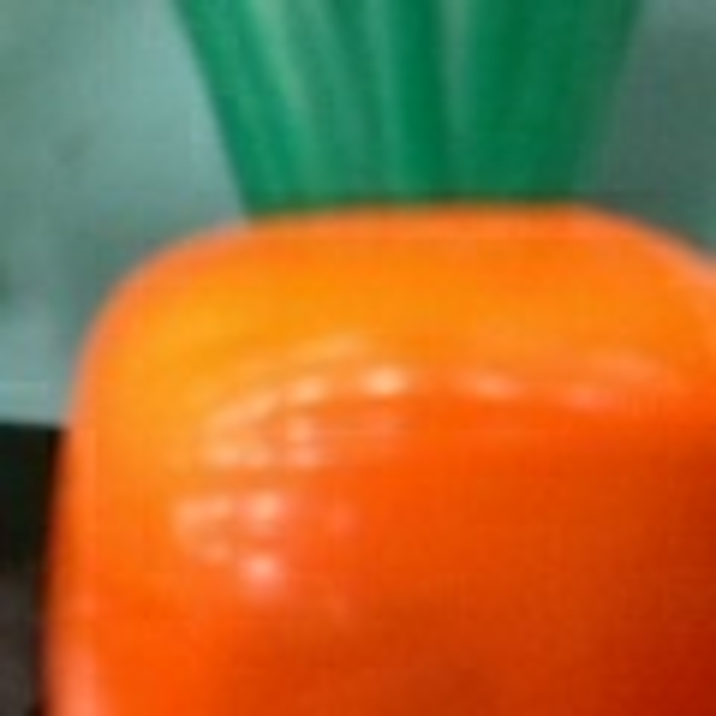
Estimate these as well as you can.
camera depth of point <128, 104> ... 20.7 centimetres.
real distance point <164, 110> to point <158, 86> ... 0.6 centimetres.
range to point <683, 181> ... 21.1 centimetres.
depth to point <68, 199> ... 21.0 centimetres.
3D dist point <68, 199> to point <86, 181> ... 0.6 centimetres.
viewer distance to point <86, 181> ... 20.9 centimetres.
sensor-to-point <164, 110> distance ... 20.5 centimetres.
